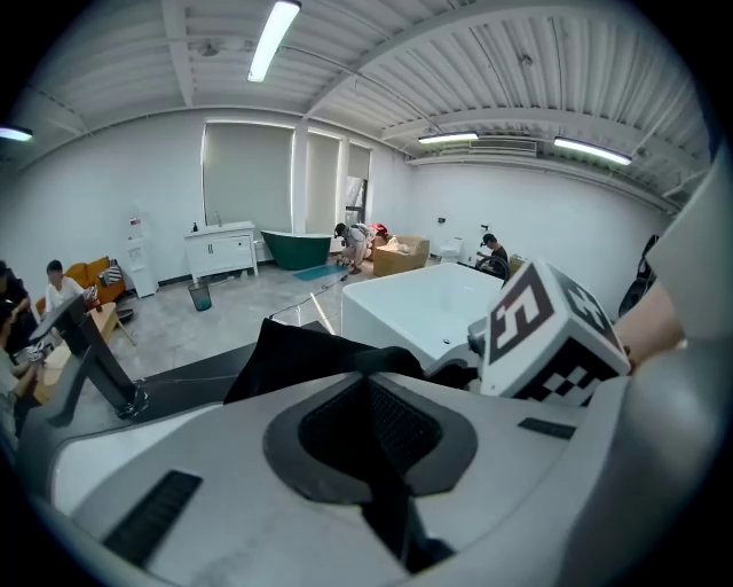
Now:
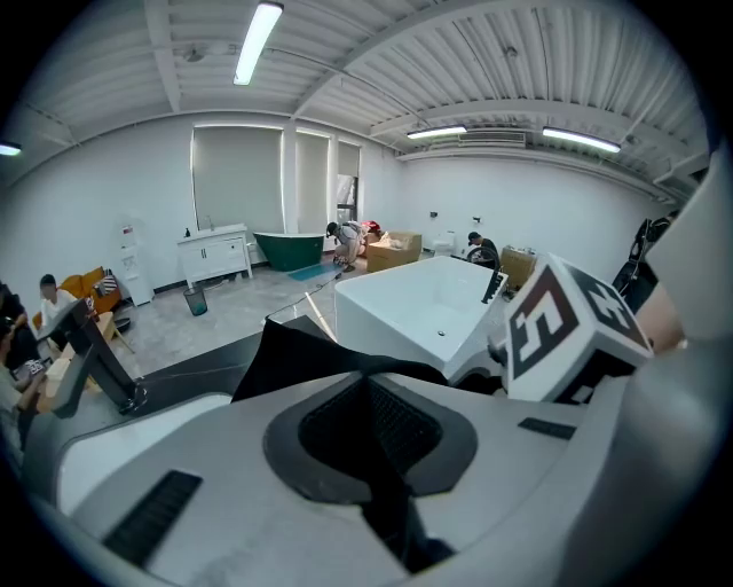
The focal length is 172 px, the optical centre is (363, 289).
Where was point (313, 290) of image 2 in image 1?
[318, 291]
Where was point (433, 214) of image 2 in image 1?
[441, 220]
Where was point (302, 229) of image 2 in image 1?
[310, 229]
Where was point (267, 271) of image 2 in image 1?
[273, 269]
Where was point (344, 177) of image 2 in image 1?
[353, 179]
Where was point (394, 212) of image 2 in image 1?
[402, 216]
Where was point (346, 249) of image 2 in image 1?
[353, 251]
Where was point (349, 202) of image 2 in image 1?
[358, 204]
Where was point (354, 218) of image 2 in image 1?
[362, 220]
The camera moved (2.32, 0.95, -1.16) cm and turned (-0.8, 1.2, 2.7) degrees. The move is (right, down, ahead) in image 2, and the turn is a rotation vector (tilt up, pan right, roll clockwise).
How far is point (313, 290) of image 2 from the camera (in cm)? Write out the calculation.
Same point in image 1: (318, 291)
Lens distortion: small
With the camera's turn undone = (318, 291) rotated by (0.8, -1.2, -2.7) degrees = (314, 291)
Parallax in x = 314 - 313 = 1 px, too small to triangulate
Estimated depth ≈ 223.4 cm
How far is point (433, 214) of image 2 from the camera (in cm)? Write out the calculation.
Same point in image 1: (441, 220)
Lens distortion: small
With the camera's turn undone = (441, 220) rotated by (0.8, -1.2, -2.7) degrees = (434, 214)
Parallax in x = 434 - 433 = 1 px, too small to triangulate
Estimated depth ≈ 425.7 cm
